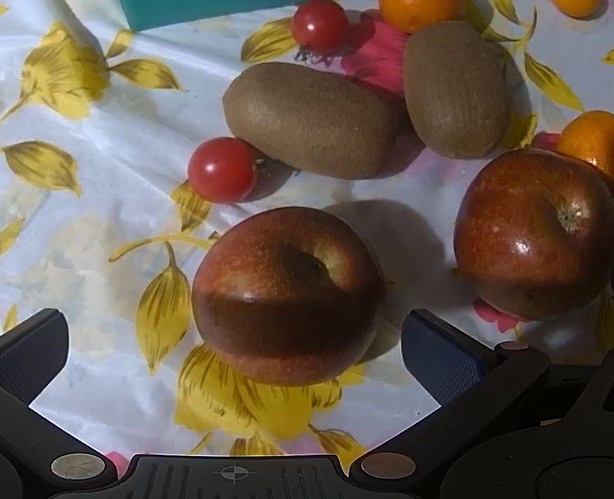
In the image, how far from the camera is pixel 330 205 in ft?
0.740

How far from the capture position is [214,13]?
0.252 meters

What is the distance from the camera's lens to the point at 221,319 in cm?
16.6

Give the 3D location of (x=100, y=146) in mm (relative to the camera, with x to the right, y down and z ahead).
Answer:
(-96, -47, 230)

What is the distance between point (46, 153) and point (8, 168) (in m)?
0.022

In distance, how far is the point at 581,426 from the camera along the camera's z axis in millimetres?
71

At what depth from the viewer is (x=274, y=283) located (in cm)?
16.2

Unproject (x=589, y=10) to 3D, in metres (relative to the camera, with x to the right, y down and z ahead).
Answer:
(0.172, -0.132, 0.255)

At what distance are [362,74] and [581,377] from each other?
0.194 metres

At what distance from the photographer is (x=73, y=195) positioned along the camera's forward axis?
22.4 cm

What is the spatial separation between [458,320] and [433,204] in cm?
5.2

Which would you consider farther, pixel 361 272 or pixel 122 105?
pixel 122 105

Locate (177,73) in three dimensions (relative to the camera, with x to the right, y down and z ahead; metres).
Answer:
(-0.063, -0.087, 0.245)

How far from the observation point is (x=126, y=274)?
8.44 inches

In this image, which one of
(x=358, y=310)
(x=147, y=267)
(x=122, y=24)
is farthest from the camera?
(x=122, y=24)

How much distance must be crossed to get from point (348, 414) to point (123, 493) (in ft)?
0.507

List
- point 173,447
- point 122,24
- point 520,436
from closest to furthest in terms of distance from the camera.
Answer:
point 520,436 < point 173,447 < point 122,24

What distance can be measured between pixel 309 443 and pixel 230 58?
7.20 inches

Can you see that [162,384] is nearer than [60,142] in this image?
Yes

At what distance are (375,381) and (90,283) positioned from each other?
0.414 feet

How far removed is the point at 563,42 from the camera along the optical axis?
0.860ft

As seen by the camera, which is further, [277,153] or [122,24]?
[122,24]

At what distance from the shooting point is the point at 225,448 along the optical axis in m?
0.197
